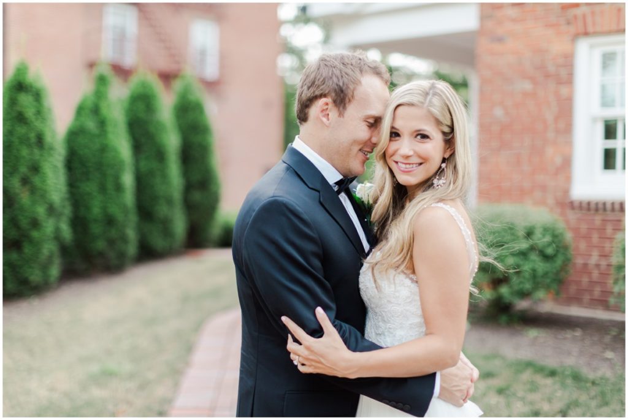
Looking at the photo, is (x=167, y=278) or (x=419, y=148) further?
(x=167, y=278)

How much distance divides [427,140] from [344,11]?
7410mm

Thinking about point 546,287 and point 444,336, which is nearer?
point 444,336

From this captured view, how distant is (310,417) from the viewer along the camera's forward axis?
7.46ft

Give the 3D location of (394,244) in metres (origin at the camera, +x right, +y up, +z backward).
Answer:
(0.29, -0.12, -2.22)

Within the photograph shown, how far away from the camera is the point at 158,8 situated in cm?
2033

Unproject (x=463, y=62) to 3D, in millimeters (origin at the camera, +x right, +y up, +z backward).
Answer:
(2857, 2828, -11781)

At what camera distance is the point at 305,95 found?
2422 mm

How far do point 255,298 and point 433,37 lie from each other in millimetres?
7467

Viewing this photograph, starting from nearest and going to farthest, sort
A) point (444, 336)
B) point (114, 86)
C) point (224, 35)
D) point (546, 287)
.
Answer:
point (444, 336) → point (546, 287) → point (114, 86) → point (224, 35)

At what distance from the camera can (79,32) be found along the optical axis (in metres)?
18.4

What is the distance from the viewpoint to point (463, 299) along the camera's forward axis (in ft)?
6.88

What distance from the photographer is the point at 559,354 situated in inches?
209

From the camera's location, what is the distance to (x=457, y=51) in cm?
1076

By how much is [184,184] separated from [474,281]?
26.8 feet

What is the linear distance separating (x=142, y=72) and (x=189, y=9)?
400 inches

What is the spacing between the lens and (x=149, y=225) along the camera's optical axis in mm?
11531

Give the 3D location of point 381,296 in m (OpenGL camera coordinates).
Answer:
(0.25, -0.32, -2.30)

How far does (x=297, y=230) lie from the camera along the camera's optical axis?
6.89 feet

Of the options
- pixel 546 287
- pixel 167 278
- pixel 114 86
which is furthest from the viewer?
pixel 114 86

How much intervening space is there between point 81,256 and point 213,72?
1348 cm

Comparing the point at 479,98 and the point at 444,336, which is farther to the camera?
the point at 479,98

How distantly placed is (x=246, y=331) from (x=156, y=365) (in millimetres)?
4109
